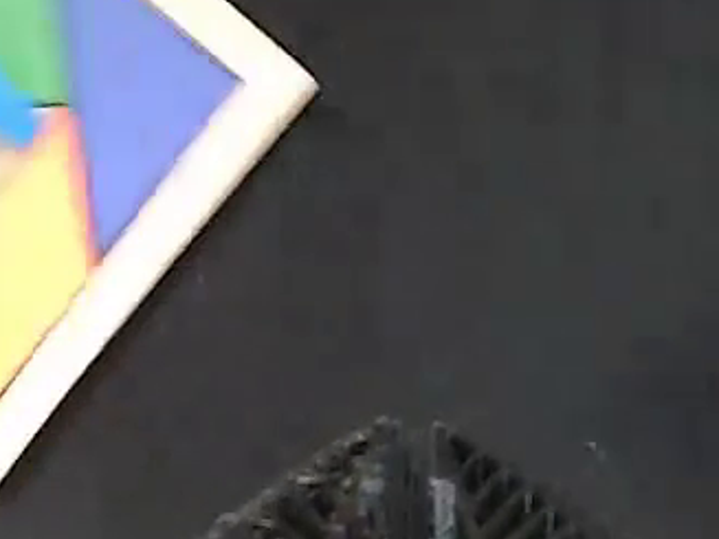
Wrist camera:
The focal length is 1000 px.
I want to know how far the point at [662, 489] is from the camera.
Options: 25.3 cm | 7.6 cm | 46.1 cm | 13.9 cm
25.3 cm
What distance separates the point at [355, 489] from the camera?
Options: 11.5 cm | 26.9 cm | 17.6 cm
11.5 cm
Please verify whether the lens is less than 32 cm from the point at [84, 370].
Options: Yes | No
Yes
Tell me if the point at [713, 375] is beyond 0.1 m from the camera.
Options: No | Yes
Yes
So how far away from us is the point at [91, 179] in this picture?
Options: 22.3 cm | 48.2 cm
22.3 cm
